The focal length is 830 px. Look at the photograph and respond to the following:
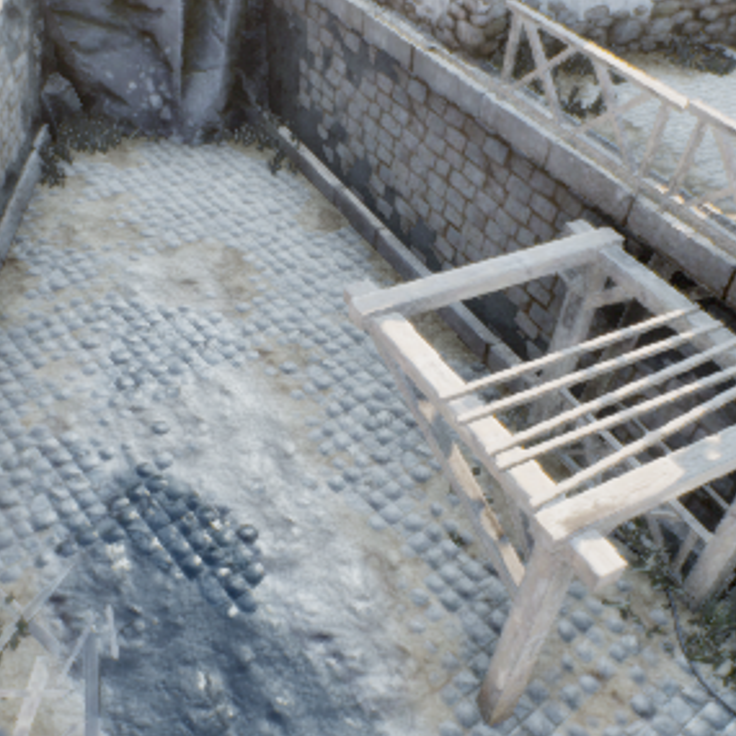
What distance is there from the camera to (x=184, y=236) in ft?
44.8

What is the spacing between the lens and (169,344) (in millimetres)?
11655

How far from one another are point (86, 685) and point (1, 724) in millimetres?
799

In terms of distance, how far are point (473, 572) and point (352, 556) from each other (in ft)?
4.49

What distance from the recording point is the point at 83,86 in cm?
1603

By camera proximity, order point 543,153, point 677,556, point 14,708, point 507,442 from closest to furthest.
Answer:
point 507,442
point 14,708
point 677,556
point 543,153

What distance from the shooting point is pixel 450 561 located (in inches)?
370

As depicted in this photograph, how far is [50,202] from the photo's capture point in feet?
46.1

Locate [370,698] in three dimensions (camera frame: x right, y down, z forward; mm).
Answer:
(7, 3230, 8129)

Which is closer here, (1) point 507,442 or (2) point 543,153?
(1) point 507,442

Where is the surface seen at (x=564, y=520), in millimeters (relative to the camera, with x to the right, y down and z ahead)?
(1407, 1100, 6055)

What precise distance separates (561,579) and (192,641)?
3975mm

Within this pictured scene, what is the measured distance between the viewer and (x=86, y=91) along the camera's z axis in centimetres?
1608

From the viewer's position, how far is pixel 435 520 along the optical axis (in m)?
9.81

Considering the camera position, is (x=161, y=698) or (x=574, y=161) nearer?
(x=161, y=698)

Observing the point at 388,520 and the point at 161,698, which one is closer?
the point at 161,698

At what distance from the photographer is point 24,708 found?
769 cm

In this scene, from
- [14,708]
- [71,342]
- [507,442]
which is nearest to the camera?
[507,442]

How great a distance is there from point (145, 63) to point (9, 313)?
645 centimetres

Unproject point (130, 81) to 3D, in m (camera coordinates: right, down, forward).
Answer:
(-4.61, -5.53, 15.70)

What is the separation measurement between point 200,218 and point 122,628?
305 inches

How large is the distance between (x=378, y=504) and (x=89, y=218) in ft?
24.6

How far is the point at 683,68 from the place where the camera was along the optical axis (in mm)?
12157
